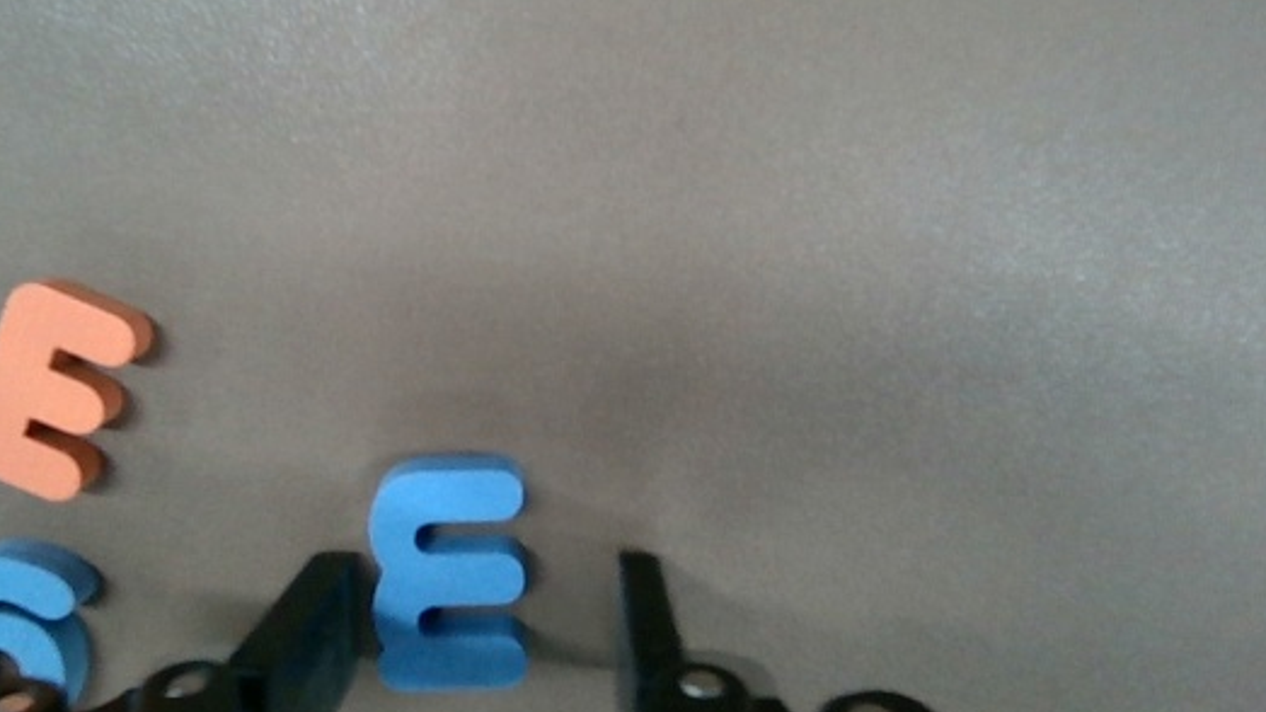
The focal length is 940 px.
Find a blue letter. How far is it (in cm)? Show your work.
Pixel: (432, 652)
Edges: (445, 456), (451, 688)
Apparent size = sqrt((451 - 445)^2 + (688 - 456)^2) = 232 px
True size ≈ 3.7 cm
Distance from the camera = focal length * true size / apparent size = 940 * 3.7 / 232 = 15.0 cm
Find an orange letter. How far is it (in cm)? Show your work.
Pixel: (39, 398)
Edges: (15, 484), (89, 292)
Apparent size = sqrt((89 - 15)^2 + (484 - 292)^2) = 206 px
True size ≈ 3.3 cm
Distance from the camera = focal length * true size / apparent size = 940 * 3.3 / 206 = 15.1 cm
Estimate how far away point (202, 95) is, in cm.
14.7
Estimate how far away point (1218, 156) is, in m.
0.150
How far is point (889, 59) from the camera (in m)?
0.147
